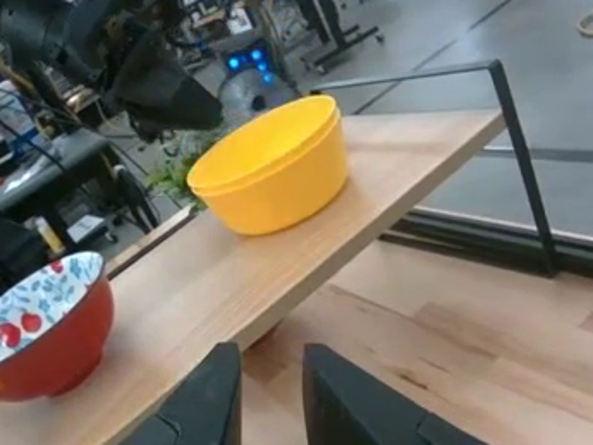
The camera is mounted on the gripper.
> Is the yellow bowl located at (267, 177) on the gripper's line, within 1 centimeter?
No
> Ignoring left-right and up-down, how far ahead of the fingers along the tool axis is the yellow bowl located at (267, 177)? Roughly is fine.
26 centimeters
